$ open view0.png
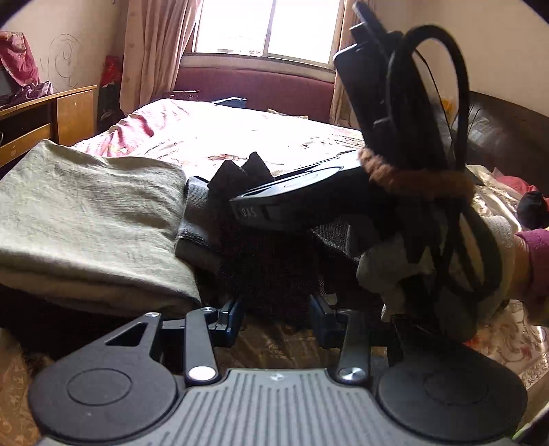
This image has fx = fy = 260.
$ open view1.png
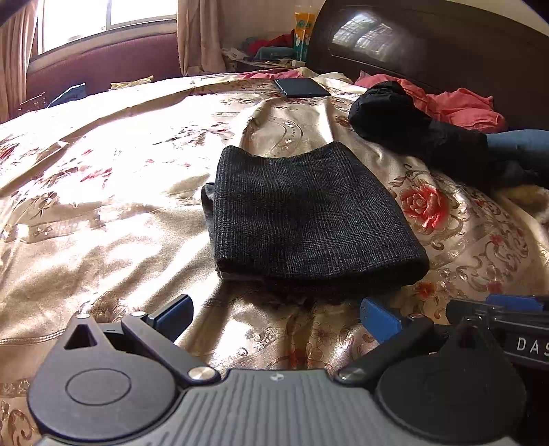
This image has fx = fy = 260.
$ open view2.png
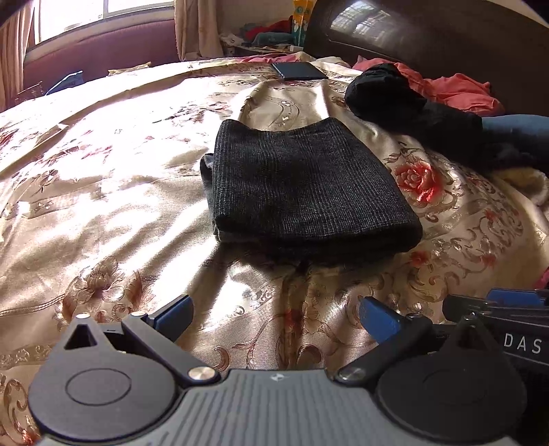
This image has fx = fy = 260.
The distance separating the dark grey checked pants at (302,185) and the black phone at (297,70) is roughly 2.5 ft.
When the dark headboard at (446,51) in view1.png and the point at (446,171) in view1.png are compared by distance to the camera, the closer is the point at (446,171) in view1.png.
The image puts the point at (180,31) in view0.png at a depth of 4.9 ft.
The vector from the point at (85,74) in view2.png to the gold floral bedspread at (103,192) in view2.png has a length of 6.4 ft.
